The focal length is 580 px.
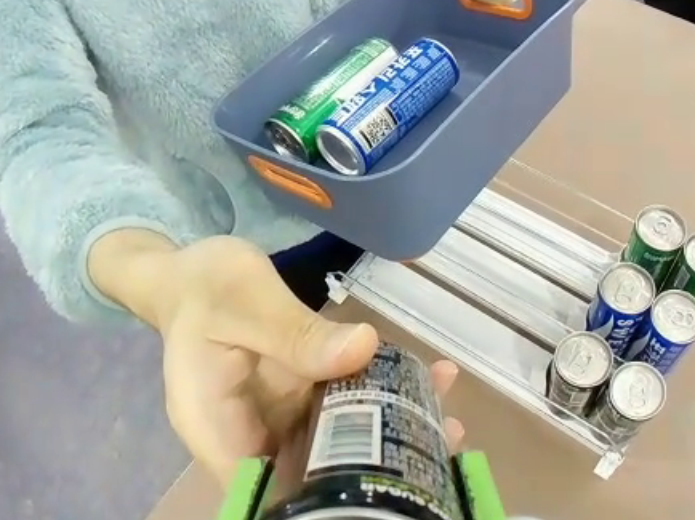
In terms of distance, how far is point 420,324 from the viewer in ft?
2.110

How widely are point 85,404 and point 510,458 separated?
1556mm

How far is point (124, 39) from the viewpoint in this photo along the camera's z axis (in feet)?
1.485

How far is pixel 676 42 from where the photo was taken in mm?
800

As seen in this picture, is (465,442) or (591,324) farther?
(465,442)

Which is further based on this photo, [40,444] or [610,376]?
[40,444]

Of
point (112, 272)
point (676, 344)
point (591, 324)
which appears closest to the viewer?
point (112, 272)

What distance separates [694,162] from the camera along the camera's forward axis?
679 millimetres

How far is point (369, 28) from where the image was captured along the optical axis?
520 millimetres

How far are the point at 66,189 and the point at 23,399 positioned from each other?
1790 mm

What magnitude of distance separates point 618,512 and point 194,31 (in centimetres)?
61.6

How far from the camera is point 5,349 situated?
1886mm

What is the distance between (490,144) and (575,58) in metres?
0.513

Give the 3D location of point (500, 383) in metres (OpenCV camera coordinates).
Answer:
(0.162, 0.129, 0.586)

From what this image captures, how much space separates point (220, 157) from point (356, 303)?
24.3cm

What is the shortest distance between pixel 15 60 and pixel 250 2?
0.217 m

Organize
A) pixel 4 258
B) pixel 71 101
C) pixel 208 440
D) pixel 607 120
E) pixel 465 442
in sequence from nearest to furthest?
pixel 208 440 → pixel 71 101 → pixel 465 442 → pixel 607 120 → pixel 4 258

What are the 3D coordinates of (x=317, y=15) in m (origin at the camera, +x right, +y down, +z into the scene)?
(-0.031, -0.247, 0.546)

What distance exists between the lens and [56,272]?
0.316 meters

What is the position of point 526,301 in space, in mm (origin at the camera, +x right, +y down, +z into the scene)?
(201, 45, 628)

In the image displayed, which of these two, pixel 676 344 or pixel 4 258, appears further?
pixel 4 258

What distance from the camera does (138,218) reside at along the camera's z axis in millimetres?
319

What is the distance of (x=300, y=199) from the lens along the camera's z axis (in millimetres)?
444
